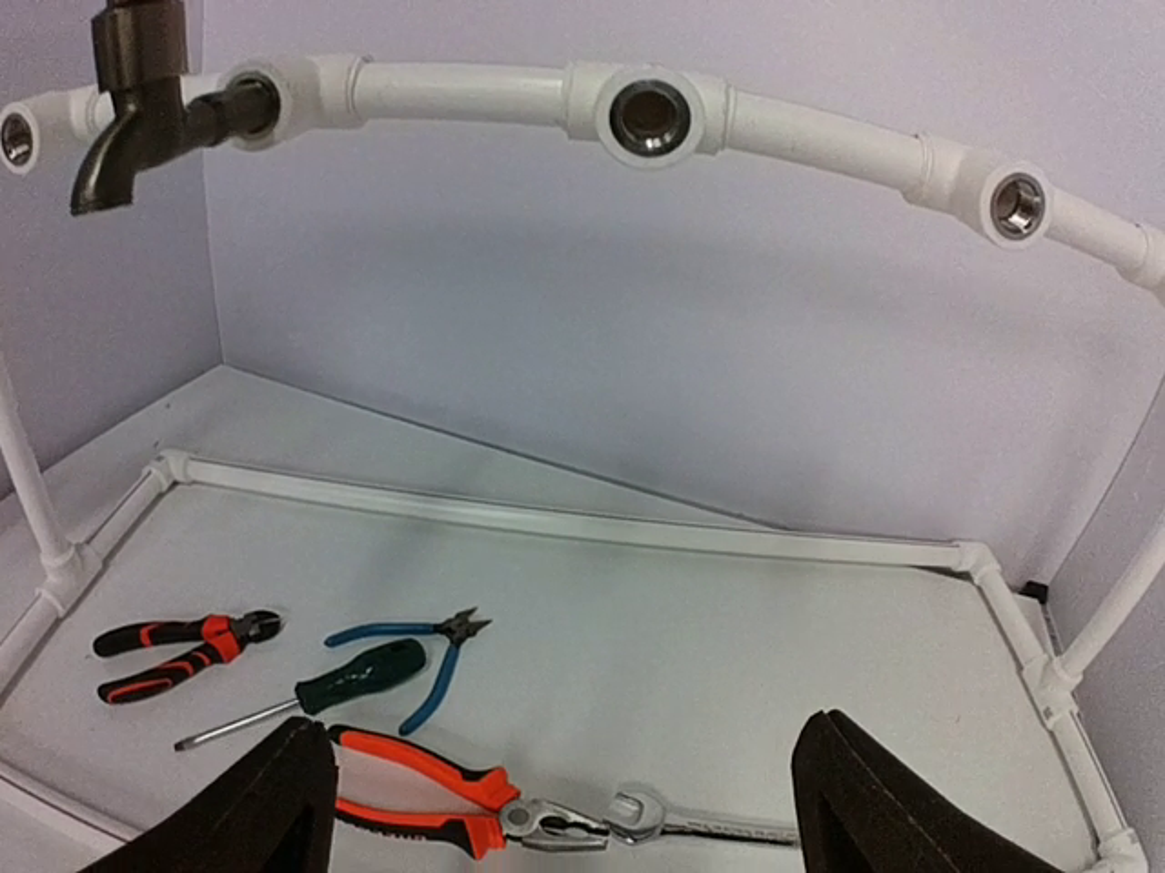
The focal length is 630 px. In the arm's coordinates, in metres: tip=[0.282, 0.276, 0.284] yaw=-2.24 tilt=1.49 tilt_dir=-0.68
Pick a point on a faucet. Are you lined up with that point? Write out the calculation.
Faucet: pixel (139, 35)
Spot straight below the gripper: below the image
Offset right in the image ≈ -0.123 m
Offset up in the image ≈ 0.100 m
Image right, in the arm's axes = (cos(yaw), sin(yaw)) = (cos(-2.24), sin(-2.24)) = (-0.620, -0.784)
Image up, in the arm's axes = (-sin(yaw), cos(yaw)) = (0.784, -0.620)
Move = offset right × image right + offset up × image up = -0.123 × (-0.620, -0.784) + 0.100 × (0.784, -0.620) = (0.155, 0.034) m
Goal = tip + move = (0.282, 0.276) + (0.155, 0.034) = (0.437, 0.310) m
Length of the move = √(0.155² + 0.034²) = 0.159 m
Lined up (within 0.02 m)? 0.159 ≥ 0.02, so no
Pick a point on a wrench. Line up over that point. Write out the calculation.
Wrench: pixel (641, 817)
Spot straight below the gripper: below the image
Offset right in the image ≈ 0.074 m
Offset up in the image ≈ 0.120 m
Image right, in the arm's axes = (cos(yaw), sin(yaw)) = (cos(-2.24), sin(-2.24)) = (-0.620, -0.784)
Image up, in the arm's axes = (-sin(yaw), cos(yaw)) = (0.784, -0.620)
Move = offset right × image right + offset up × image up = 0.074 × (-0.620, -0.784) + 0.120 × (0.784, -0.620) = (0.048, -0.132) m
Goal = tip + move = (0.282, 0.276) + (0.048, -0.132) = (0.330, 0.144) m
Length of the move = √(0.048² + (-0.132)²) = 0.140 m
Lined up before the move (within 0.02 m)? 0.140 ≥ 0.02, so no
